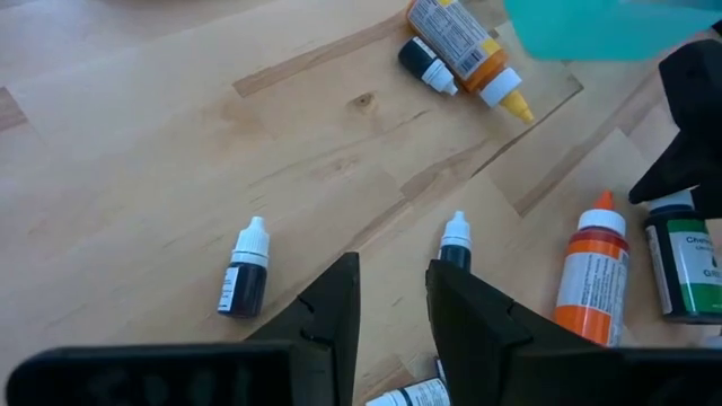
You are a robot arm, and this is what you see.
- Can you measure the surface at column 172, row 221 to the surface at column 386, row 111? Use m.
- Around 0.147 metres.
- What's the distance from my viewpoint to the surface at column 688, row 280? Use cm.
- Around 24.4 centimetres.
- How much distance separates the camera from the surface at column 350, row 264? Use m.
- Around 0.097 metres.
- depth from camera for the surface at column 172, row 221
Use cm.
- Around 18.1 centimetres.
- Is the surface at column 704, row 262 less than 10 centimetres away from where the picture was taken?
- No.
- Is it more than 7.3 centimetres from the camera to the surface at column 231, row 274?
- Yes.
